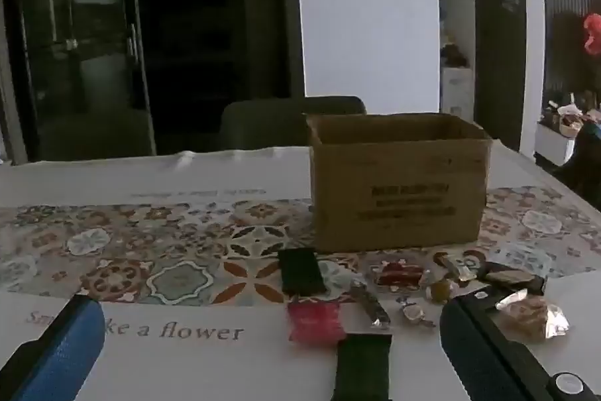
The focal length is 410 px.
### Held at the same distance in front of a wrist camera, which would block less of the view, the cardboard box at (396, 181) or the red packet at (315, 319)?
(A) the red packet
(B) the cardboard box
(A)

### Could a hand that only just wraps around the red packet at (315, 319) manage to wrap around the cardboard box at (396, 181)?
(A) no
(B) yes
(A)

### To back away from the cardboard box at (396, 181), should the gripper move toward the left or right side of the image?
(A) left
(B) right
(A)

